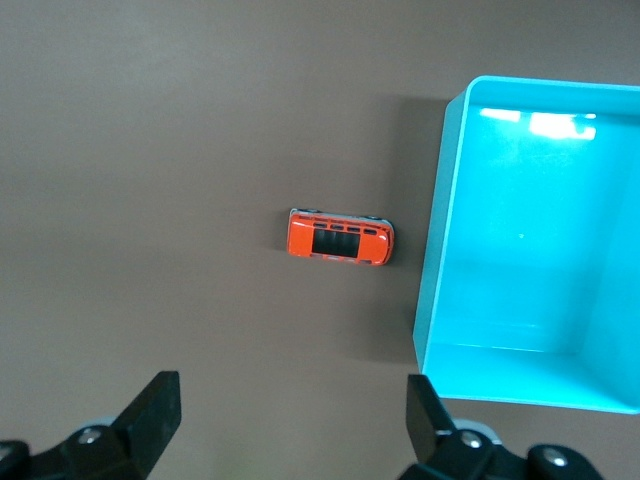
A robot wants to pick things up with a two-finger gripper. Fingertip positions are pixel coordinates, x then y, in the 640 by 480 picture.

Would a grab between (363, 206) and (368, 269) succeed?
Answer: Yes

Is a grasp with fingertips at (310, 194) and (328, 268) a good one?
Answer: Yes

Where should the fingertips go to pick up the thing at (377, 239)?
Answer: [[338, 263], [344, 207]]

